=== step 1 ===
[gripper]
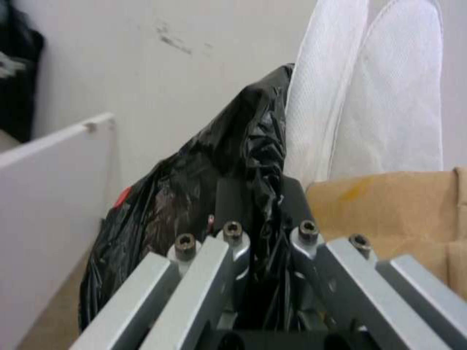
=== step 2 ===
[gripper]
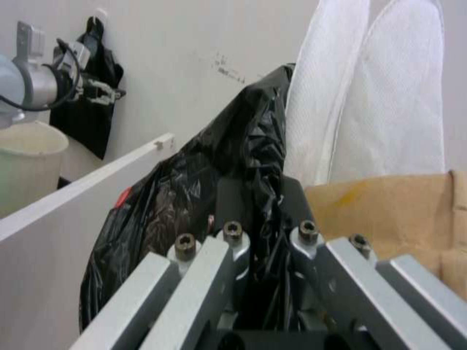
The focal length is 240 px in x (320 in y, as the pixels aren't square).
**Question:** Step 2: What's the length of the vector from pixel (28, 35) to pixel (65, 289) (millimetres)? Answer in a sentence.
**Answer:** The actual distance between pixel (28, 35) and pixel (65, 289) is close to 379 mm.

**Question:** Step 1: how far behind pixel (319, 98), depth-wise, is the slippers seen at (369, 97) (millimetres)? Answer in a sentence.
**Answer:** From the camera, the slippers seen at (369, 97) are more distant than pixel (319, 98) by 23 mm.

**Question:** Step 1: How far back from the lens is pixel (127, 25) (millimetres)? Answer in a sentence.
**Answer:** The depth of pixel (127, 25) is 784 mm.

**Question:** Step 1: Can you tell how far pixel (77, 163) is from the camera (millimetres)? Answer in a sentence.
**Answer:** The depth at pixel (77, 163) is 651 mm.

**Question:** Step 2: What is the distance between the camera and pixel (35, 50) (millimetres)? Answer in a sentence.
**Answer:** Relative to the camera, pixel (35, 50) sits at a depth of 473 mm.

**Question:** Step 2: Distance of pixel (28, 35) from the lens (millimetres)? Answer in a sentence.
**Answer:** Pixel (28, 35) lies at roughly 457 mm from the camera.

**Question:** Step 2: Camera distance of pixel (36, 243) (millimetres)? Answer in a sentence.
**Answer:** In camera coordinates, pixel (36, 243) has a depth of 346 mm.

